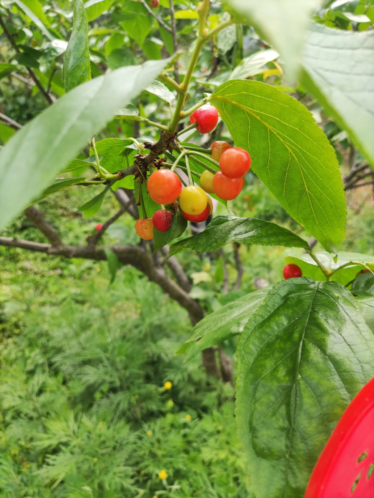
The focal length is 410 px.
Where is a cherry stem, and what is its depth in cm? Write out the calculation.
Pixel: (142, 200)
Opposite edges: (138, 182), (145, 218)
Size in the image = √((145 - 138)² + (218 - 182)²) = 37 px
Physical size ≈ 2.3 cm
Depth = focal length × physical size / size in the image = 410 × 2.3 / 37 = 25.5 cm
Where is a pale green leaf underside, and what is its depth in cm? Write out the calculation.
Pixel: (287, 154)
Opposite edges: (235, 79), (343, 238)
Size in the image = √((343 - 235)² + (238 - 79)²) = 192 px
Physical size ≈ 10.8 cm
Depth = focal length × physical size / size in the image = 410 × 10.8 / 192 = 23.1 cm
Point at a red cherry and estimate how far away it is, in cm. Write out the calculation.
Pixel: (164, 186)
Opposite edges: (161, 169), (167, 204)
Size in the image = √((167 - 161)² + (204 - 169)²) = 36 px
Physical size ≈ 1.8 cm
Depth = focal length × physical size / size in the image = 410 × 1.8 / 36 = 20.5 cm
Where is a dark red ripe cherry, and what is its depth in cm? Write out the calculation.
Pixel: (235, 162)
Opposite edges: (222, 173), (247, 152)
Size in the image = √((247 - 222)² + (173 - 152)²) = 33 px
Physical size ≈ 1.7 cm
Depth = focal length × physical size / size in the image = 410 × 1.7 / 33 = 21.1 cm
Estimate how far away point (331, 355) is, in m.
0.206
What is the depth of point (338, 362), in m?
0.202
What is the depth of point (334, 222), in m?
0.247
